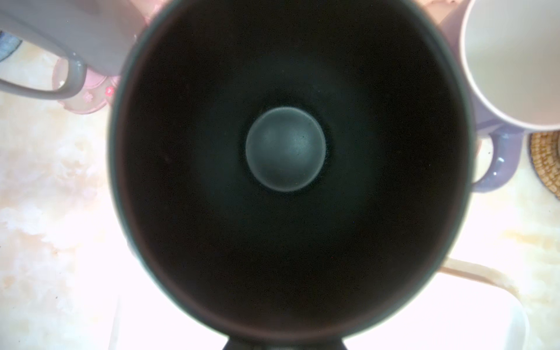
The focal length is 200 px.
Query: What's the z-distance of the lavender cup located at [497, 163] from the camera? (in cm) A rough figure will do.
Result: 12cm
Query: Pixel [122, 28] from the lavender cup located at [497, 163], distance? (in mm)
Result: 304mm
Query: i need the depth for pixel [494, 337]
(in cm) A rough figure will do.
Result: 19cm
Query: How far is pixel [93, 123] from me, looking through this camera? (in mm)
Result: 209mm
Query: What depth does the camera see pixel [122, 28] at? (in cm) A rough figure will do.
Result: 18cm
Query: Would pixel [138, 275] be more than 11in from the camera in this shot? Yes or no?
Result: no
